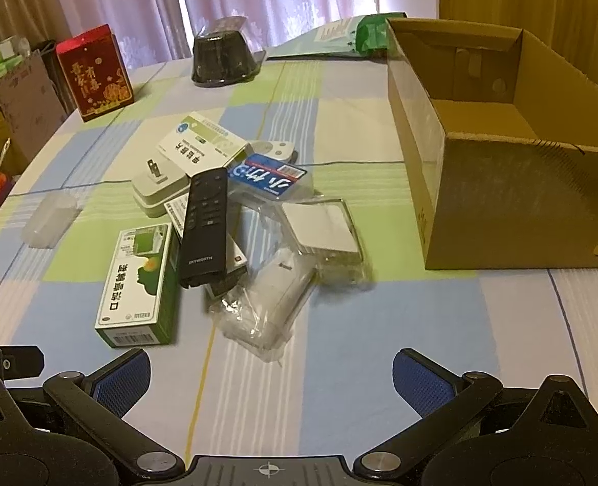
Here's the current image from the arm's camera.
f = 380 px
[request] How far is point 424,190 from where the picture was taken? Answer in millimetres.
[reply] 304 millimetres
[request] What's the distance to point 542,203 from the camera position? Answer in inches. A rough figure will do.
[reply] 10 inches
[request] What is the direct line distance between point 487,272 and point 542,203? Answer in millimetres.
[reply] 82 millimetres
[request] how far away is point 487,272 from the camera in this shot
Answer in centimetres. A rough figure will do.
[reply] 30 centimetres
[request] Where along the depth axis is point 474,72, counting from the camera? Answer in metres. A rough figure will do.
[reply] 0.48 metres
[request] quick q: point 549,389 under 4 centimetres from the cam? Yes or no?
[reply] no
